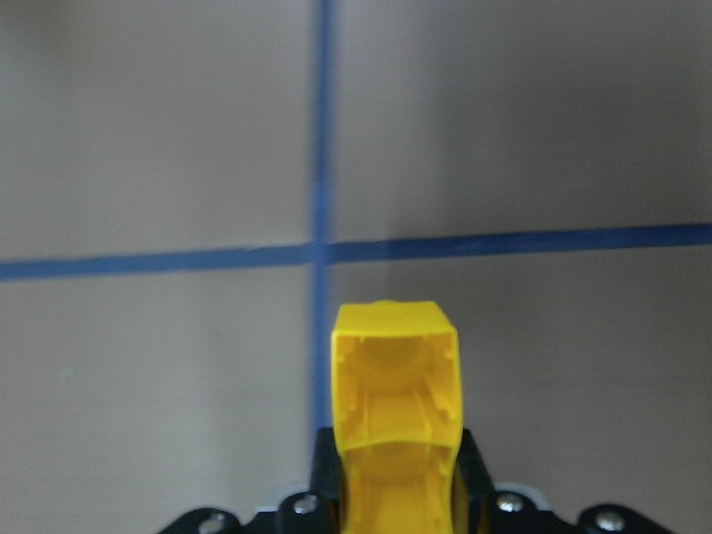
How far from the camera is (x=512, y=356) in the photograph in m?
0.261

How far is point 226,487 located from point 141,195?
159 mm

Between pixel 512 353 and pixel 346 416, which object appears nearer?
pixel 346 416

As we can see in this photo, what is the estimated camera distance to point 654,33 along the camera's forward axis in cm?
24.5

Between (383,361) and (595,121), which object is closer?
(383,361)

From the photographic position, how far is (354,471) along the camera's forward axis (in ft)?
0.456

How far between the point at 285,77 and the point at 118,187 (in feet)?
0.333

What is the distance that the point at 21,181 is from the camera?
26.7 centimetres

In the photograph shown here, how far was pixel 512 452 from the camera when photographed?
26.5cm

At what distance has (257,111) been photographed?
257 millimetres

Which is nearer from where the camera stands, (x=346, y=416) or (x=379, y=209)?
(x=346, y=416)

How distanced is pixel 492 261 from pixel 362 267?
0.065m

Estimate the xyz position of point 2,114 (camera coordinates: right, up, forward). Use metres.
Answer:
(-0.185, 0.077, 0.264)

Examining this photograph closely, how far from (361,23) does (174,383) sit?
204 mm

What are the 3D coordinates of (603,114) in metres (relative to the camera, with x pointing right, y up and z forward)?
(0.114, 0.073, 0.250)

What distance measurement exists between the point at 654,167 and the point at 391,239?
0.132 m

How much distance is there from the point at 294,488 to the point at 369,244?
0.135 m

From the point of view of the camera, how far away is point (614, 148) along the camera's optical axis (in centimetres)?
25.1

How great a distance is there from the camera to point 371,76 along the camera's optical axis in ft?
0.830

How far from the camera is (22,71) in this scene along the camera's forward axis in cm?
26.1

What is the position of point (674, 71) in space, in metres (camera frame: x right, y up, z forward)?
(0.147, 0.092, 0.246)
